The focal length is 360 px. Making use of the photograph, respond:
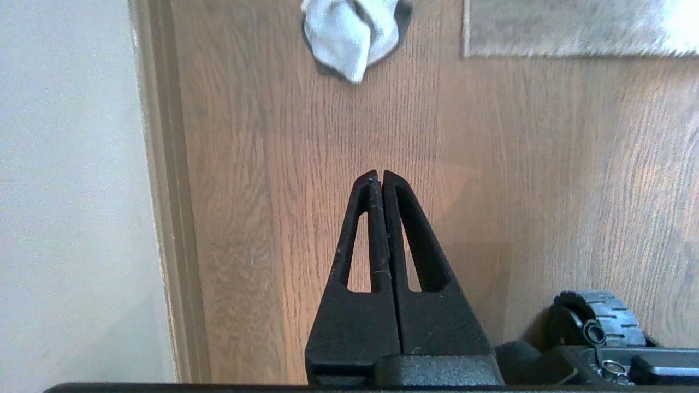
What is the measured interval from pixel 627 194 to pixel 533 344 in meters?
0.28

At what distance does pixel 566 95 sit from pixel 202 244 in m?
0.58

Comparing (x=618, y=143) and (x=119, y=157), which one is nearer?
(x=119, y=157)

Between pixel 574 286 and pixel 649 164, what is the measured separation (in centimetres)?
21.2

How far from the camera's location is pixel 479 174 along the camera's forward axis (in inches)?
20.84

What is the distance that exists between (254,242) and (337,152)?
19.0 centimetres

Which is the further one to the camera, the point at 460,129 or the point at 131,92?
the point at 460,129

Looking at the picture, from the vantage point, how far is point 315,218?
21.55 inches

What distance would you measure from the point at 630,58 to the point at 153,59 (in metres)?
0.63

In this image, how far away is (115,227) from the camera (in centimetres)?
39.4

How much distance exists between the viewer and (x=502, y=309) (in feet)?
1.90

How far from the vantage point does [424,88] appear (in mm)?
502

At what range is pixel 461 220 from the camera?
547mm

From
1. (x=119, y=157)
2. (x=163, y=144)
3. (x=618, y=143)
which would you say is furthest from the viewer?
(x=618, y=143)

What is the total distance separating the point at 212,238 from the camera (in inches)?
21.67

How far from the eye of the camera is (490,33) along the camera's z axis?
18.72 inches

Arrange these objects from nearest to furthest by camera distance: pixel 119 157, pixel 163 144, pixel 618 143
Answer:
pixel 119 157
pixel 163 144
pixel 618 143

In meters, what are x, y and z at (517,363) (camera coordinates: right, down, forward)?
(0.215, 0.203, 0.452)

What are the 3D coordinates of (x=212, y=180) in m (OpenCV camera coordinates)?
(-0.203, -0.034, 0.530)

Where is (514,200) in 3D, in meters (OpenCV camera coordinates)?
(0.251, -0.005, 0.537)

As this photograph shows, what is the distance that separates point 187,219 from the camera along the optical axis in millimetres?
523

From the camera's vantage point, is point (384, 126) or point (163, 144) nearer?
point (163, 144)

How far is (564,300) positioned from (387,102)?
393mm
